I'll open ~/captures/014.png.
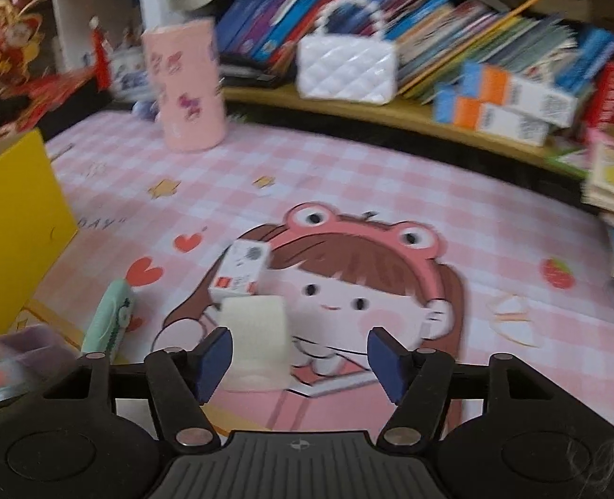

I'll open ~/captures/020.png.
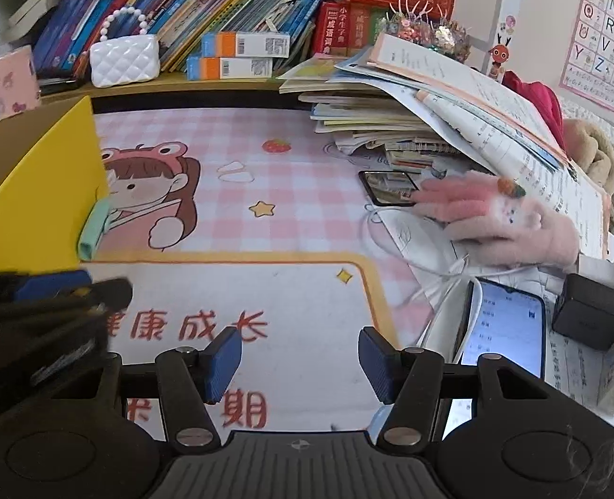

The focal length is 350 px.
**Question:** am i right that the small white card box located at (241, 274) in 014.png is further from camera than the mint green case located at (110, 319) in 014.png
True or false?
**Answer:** true

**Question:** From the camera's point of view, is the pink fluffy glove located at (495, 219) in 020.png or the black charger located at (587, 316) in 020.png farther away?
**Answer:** the pink fluffy glove

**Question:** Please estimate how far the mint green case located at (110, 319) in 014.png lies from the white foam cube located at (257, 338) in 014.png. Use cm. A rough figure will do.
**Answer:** 10 cm

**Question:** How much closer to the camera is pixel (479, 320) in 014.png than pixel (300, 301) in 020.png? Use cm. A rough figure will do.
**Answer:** 4 cm

